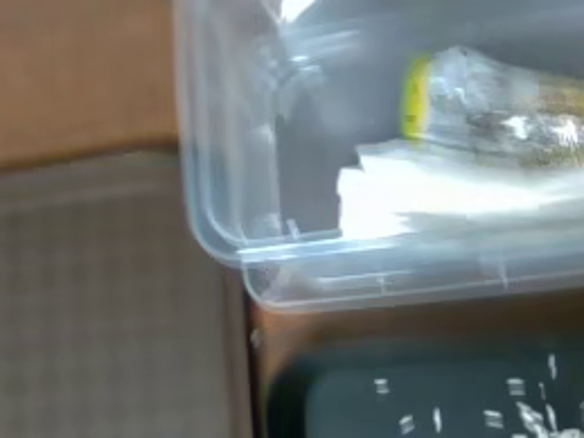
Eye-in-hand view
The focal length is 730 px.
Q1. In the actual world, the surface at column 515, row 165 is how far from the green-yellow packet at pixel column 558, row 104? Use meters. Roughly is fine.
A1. That's roughly 0.03 m.

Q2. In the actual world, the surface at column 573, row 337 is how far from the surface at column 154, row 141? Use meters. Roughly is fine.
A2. That's roughly 0.23 m.

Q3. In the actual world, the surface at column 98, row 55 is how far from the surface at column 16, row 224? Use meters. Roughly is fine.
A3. That's roughly 0.10 m.

